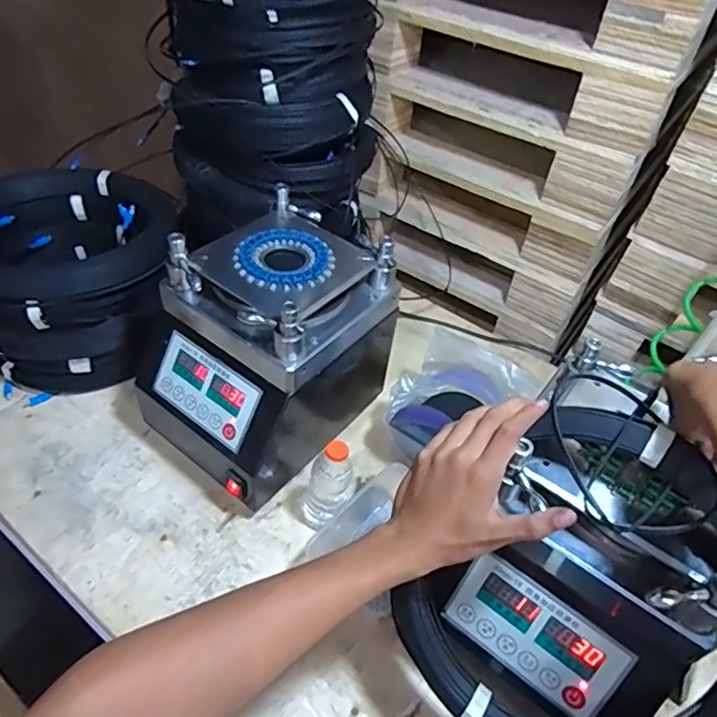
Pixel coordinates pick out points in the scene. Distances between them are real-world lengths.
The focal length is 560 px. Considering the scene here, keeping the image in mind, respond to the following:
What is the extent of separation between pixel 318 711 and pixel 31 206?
832 millimetres

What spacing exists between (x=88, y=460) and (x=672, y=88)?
96.2 centimetres

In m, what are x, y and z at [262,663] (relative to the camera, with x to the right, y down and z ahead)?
(-0.066, 0.211, 0.386)

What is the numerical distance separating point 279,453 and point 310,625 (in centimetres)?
39.6

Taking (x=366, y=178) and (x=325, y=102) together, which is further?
(x=366, y=178)

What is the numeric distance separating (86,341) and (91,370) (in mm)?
58

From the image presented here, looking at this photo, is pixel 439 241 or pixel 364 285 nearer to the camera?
pixel 364 285

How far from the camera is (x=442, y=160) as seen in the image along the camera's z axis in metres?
1.099

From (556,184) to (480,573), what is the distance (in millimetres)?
683

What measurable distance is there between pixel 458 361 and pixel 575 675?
0.406 metres

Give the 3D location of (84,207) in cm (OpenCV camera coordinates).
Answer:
(-46.5, -25.6, 94.4)

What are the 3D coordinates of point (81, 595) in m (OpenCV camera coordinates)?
(-0.320, 0.274, 0.643)

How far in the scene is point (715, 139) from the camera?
765mm

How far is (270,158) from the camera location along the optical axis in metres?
0.894

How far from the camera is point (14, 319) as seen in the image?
2.391 feet

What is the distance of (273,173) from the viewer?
91.4 centimetres

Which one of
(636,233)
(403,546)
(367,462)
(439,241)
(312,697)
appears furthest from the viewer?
(439,241)

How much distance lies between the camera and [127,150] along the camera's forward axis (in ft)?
4.149

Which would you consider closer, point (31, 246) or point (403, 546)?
point (403, 546)

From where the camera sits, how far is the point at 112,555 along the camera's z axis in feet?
2.220

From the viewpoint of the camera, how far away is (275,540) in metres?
0.712

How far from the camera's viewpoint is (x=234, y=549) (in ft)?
2.287

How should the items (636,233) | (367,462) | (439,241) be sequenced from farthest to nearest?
(439,241) → (636,233) → (367,462)
